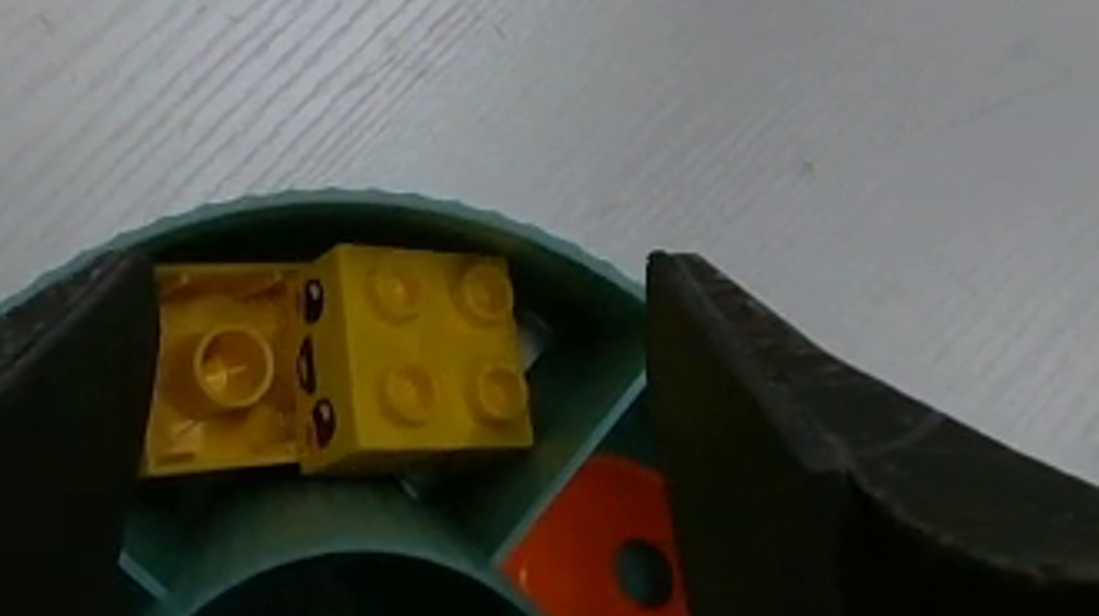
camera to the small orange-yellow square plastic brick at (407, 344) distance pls Along the camera's viewing axis, the small orange-yellow square plastic brick at (407, 344) is 0.182 m out.
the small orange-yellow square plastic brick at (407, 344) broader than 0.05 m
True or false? false
